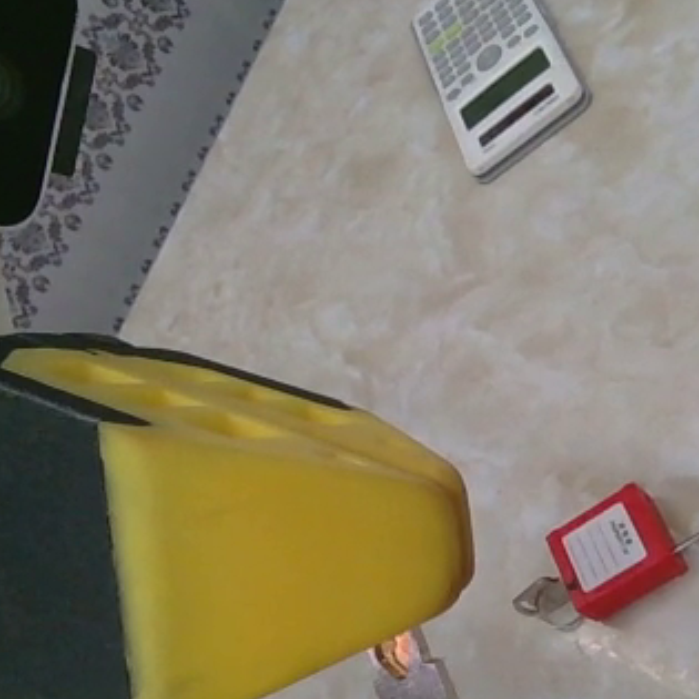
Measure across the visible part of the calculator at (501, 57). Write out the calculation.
True size ≈ 7.8 cm
Endpoints: (438, 92), (551, 31)
Size in the image = √((551 - 438)² + (92 - 31)²) = 128 px
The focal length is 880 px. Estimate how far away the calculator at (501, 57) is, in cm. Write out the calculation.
Distance from the camera = focal length · true size / size in the image = 880 · 7.8 / 128 = 53.6 cm
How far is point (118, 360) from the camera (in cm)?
12.8
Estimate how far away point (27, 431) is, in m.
0.094
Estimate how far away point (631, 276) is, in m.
0.421
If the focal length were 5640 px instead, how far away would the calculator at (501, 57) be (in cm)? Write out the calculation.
Distance from the camera = focal length · true size / size in the image = 5640 · 7.8 / 128 = 343.7 cm
